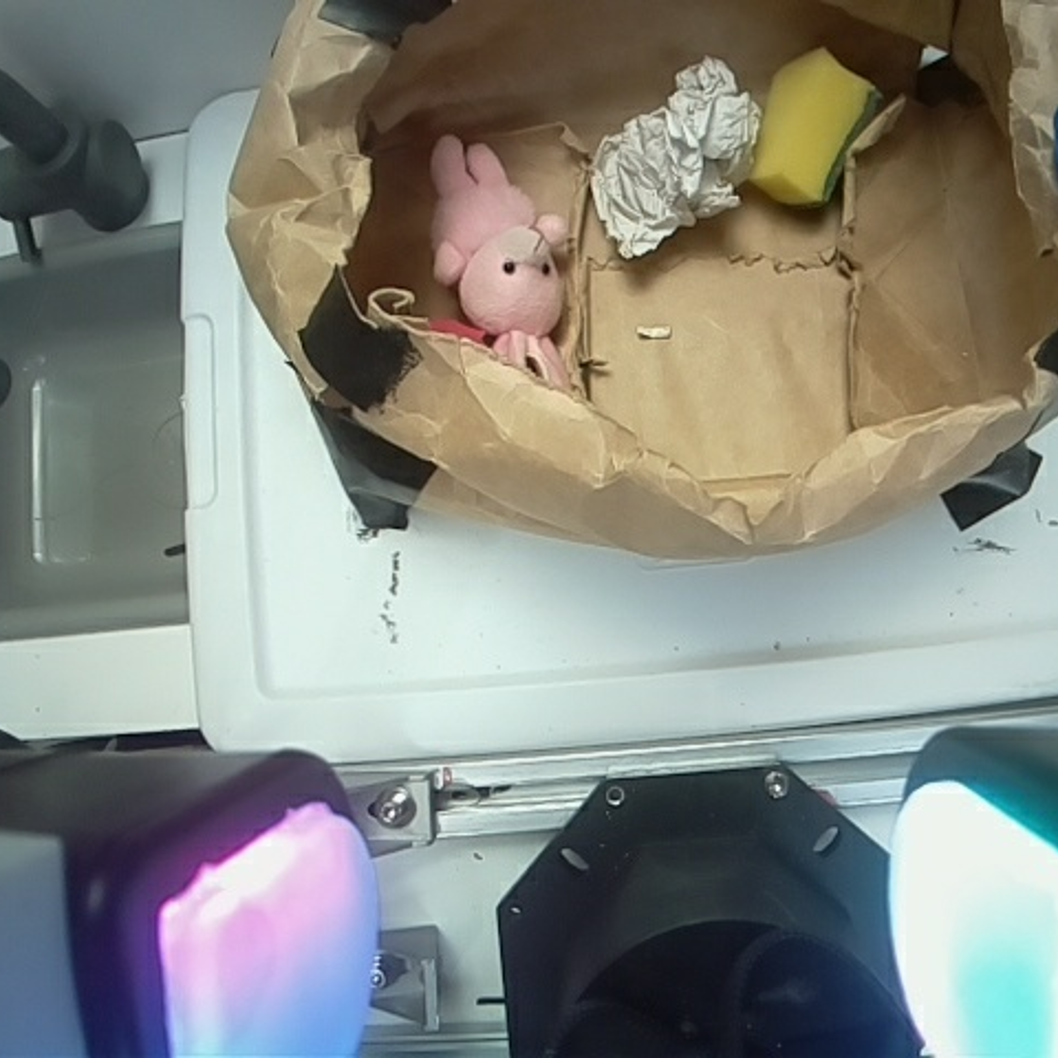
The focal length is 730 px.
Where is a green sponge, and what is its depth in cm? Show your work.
Pixel: (812, 124)
Endpoints: (768, 195), (844, 66)
Size in the image = √((844 - 768)² + (195 - 66)²) = 150 px
Actual size ≈ 5.4 cm
Distance = focal length · actual size / size in the image = 730 · 5.4 / 150 = 26.3 cm
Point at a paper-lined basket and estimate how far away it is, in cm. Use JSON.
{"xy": [600, 472], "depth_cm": 16.8}
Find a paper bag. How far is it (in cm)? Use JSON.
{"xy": [490, 422], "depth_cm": 17.3}
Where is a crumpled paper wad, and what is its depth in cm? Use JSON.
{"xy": [668, 162], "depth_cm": 25.3}
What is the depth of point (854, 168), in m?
0.277
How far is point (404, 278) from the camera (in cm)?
29.3
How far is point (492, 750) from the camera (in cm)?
28.3
